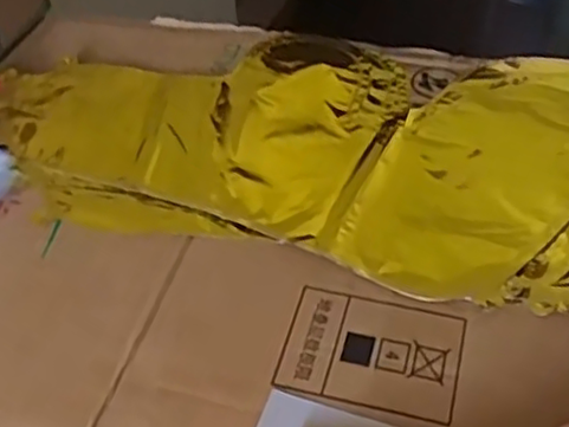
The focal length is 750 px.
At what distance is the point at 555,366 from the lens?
14.81 inches

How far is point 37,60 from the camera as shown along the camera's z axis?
2.062 ft

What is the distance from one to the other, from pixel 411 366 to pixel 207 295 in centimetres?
11.6

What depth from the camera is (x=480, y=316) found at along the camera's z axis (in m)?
0.396

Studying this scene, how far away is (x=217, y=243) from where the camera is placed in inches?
17.16

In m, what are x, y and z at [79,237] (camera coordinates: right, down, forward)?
(-0.120, 0.015, 0.446)

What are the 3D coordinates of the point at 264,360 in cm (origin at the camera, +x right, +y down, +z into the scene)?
(-1.0, 7.6, 38.3)

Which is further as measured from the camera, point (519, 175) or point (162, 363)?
point (519, 175)

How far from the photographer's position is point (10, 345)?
40.1 centimetres

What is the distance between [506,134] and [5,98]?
351mm

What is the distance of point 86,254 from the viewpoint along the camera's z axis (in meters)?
0.436

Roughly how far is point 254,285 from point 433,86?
0.229 m

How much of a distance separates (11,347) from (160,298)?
81 mm

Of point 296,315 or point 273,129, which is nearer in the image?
point 296,315

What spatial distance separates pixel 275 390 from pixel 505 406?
4.48 inches

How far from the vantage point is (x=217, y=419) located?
36.4 cm

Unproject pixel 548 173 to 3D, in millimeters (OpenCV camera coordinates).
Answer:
(167, -25, 469)

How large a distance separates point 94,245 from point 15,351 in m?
0.076

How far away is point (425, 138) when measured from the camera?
1.632 ft

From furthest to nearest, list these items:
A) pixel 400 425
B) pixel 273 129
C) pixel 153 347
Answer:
pixel 273 129
pixel 153 347
pixel 400 425

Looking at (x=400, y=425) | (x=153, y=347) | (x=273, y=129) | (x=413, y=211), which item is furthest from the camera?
(x=273, y=129)

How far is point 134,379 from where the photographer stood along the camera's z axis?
381 millimetres

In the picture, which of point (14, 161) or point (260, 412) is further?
point (14, 161)
